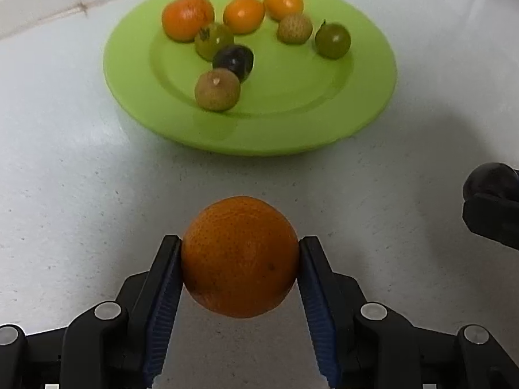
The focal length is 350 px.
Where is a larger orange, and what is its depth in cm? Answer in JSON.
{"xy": [239, 249], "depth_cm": 9.7}
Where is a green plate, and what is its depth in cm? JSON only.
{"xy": [299, 101], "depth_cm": 22.7}
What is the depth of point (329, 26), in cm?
24.5
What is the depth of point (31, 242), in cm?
16.6
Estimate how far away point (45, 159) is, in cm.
20.0
